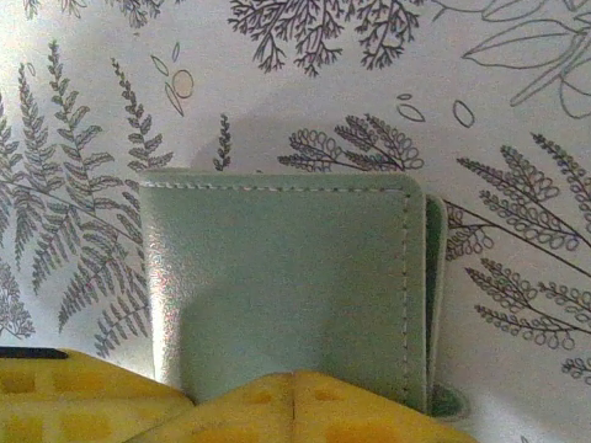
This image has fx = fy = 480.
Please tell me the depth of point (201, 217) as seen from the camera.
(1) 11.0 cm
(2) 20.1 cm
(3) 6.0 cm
1
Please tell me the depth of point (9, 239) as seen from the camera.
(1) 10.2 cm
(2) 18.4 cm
2
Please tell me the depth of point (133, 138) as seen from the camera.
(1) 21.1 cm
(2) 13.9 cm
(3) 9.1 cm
2
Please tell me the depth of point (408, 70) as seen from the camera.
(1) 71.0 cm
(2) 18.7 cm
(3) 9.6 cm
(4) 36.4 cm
3
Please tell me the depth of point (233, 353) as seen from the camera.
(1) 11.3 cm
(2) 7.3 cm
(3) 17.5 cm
1
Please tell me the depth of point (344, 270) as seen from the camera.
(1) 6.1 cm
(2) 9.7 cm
2
